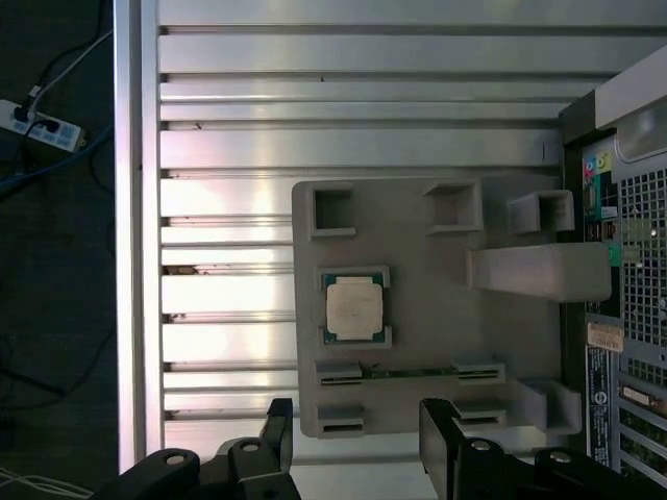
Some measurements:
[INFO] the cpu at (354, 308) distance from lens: 31.9 centimeters.
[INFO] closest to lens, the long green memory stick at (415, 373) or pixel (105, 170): The long green memory stick at (415, 373).
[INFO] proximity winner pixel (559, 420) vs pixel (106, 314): Pixel (559, 420).
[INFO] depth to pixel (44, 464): 113.8 centimeters.
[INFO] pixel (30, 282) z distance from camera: 112.3 centimeters.
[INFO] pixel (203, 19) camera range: 33.9 centimeters.
